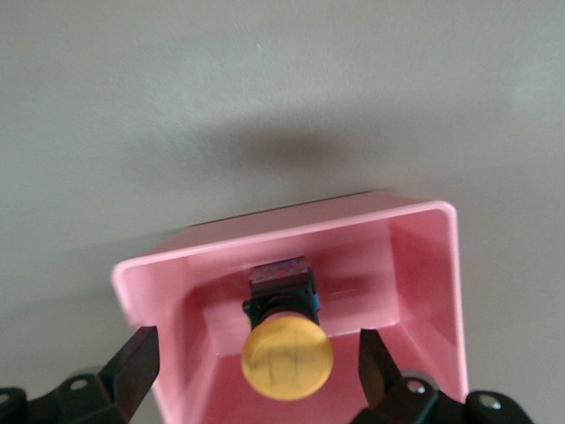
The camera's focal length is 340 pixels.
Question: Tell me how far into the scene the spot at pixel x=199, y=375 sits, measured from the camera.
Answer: 20.0 cm

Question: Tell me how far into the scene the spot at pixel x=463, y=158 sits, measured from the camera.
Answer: 20.9 cm

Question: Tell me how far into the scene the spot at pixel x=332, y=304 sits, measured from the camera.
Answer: 22.8 cm

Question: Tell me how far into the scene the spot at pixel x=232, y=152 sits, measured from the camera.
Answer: 20.4 cm

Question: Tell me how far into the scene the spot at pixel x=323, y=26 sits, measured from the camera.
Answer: 19.0 cm

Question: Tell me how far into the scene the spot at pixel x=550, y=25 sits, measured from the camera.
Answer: 19.3 cm

